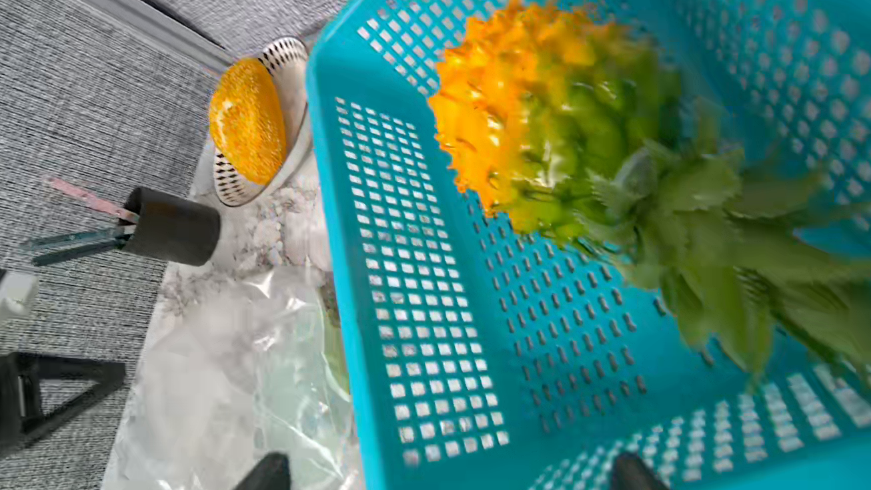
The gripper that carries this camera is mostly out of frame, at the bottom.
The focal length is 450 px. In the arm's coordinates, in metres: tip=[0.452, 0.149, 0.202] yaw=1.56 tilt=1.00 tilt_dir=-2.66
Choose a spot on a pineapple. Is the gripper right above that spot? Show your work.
Pineapple: at (566, 143)
Where the gripper would land: (663, 447)
Offset right in the image ≈ 0.002 m
Offset up in the image ≈ 0.117 m
Image right, in the arm's axes = (cos(yaw), sin(yaw)) = (cos(1.56), sin(1.56)) = (0.011, 1.000)
Image up, in the arm's axes = (-sin(yaw), cos(yaw)) = (-1.000, 0.011)
Move = offset right · image right + offset up · image up = 0.002 · (0.011, 1.000) + 0.117 · (-1.000, 0.011) = (-0.117, 0.003) m
Goal = tip + move = (0.452, 0.149) + (-0.117, 0.003) = (0.335, 0.152) m
Distance to move = √((-0.117)² + 0.003²) = 0.117 m
Lined up (within 0.02 m)? 0.117 ≥ 0.02, so no
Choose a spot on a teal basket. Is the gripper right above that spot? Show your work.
Teal basket: at (526, 368)
Where the gripper would land: (663, 447)
Offset right in the image ≈ -0.079 m
Offset up in the image ≈ 0.041 m
Image right, in the arm's axes = (cos(yaw), sin(yaw)) = (cos(1.56), sin(1.56)) = (0.011, 1.000)
Image up, in the arm's axes = (-sin(yaw), cos(yaw)) = (-1.000, 0.011)
Move = offset right · image right + offset up · image up = -0.079 · (0.011, 1.000) + 0.041 · (-1.000, 0.011) = (-0.042, -0.079) m
Goal = tip + move = (0.452, 0.149) + (-0.042, -0.079) = (0.410, 0.070) m
Distance to move = √((-0.042)² + (-0.079)²) = 0.089 m
Lined up (within 0.02 m)? 0.089 ≥ 0.02, so no
